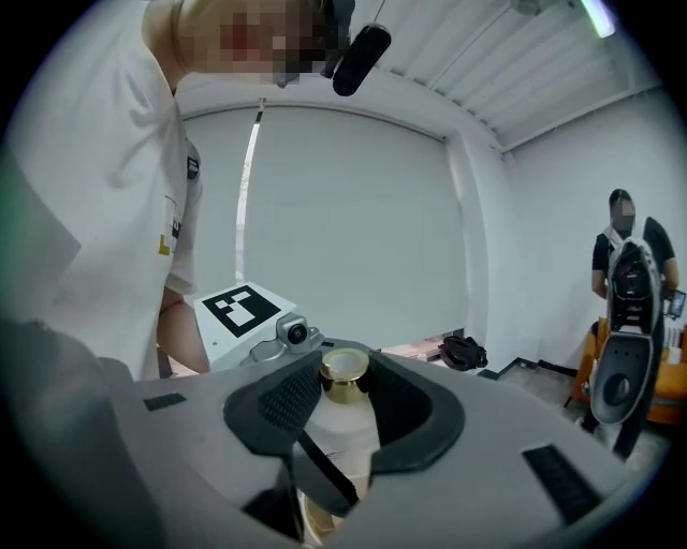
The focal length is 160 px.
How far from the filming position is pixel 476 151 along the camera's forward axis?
1131 mm

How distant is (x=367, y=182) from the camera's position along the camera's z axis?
105.2 cm

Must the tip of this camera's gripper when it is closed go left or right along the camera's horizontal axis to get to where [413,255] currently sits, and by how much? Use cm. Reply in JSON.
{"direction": "right", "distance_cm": 49.7}

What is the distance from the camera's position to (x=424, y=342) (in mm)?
1362

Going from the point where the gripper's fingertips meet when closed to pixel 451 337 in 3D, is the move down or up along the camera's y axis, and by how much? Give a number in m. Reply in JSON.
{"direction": "down", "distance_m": 0.473}

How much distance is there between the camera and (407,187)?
1133 millimetres

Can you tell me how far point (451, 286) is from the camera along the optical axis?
1233 millimetres

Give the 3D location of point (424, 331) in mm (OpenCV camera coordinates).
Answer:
(609, 449, 1169)

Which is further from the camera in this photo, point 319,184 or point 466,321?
point 466,321

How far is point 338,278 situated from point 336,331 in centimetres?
34.4

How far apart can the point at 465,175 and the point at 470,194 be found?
20.3cm

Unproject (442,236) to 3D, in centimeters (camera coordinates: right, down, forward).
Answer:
(79.2, -32.1, 121.2)

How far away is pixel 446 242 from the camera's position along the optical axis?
1.221m

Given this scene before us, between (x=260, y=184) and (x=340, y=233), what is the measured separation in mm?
607

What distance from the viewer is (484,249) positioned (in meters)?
1.116

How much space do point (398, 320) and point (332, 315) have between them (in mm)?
483

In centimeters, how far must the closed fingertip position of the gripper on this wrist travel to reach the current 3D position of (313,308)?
89.3

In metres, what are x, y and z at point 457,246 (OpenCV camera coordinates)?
(0.975, -0.256, 1.256)

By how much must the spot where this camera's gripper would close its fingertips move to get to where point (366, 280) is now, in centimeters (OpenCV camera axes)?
(13.3, -1.8, 94.1)

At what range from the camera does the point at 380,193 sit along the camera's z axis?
3.531 feet

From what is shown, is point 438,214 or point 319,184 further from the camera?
point 438,214

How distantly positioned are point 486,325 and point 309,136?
6.750 feet

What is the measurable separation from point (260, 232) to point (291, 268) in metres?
0.292

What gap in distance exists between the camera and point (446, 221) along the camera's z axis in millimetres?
1226

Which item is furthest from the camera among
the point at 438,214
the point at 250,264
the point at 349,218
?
the point at 438,214

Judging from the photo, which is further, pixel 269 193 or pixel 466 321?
pixel 466 321

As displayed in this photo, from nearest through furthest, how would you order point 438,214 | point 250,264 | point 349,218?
point 250,264, point 349,218, point 438,214
